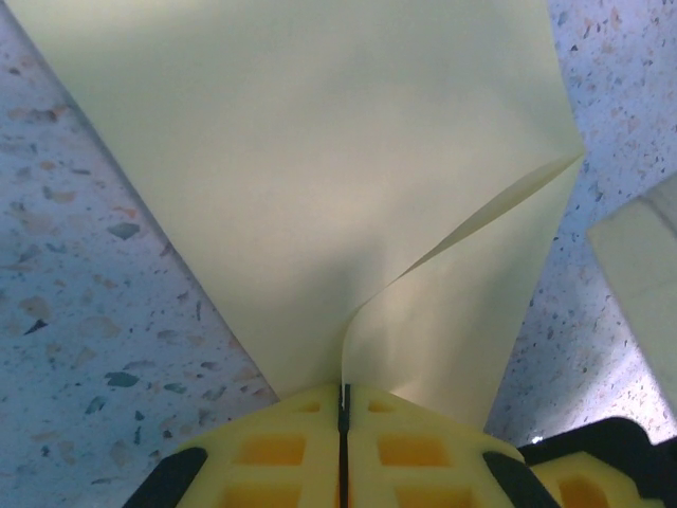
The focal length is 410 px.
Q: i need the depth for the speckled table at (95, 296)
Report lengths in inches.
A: 2.6 in
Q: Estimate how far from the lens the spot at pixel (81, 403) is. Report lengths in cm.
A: 7.0 cm
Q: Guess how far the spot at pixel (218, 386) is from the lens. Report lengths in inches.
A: 3.2 in
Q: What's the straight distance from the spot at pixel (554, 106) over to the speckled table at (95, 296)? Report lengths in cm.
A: 10.9 cm
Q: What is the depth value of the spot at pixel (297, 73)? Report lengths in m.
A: 0.072 m
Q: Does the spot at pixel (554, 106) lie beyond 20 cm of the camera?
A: no
